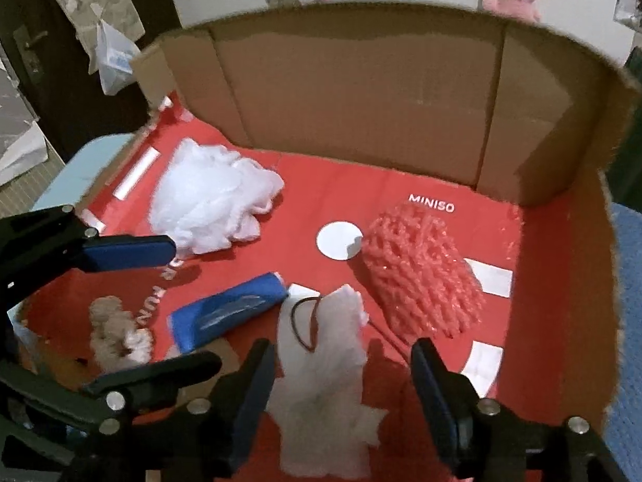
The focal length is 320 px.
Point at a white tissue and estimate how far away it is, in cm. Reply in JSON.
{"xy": [323, 382], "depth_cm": 16.7}
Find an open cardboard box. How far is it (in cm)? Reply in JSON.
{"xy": [383, 95], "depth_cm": 19.4}
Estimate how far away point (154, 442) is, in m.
0.063
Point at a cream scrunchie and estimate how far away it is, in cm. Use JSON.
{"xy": [114, 333], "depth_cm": 16.7}
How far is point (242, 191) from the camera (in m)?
0.195
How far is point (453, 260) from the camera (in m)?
0.151
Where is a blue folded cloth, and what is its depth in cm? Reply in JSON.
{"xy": [230, 310], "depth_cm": 17.7}
